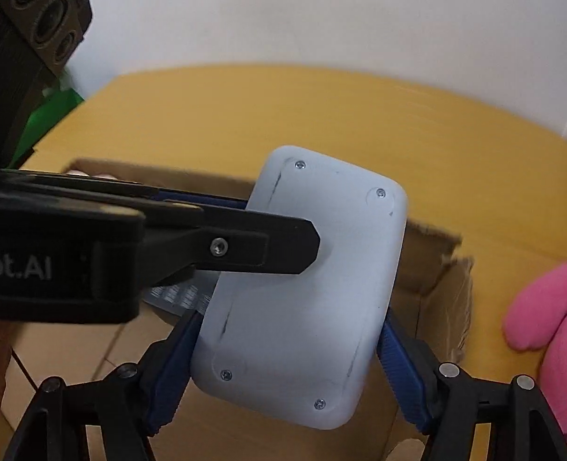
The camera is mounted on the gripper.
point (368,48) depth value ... 0.48 m
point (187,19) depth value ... 0.53 m
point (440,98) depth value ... 0.47 m
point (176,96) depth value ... 0.55 m
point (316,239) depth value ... 0.10 m
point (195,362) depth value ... 0.10 m
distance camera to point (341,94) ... 0.48 m
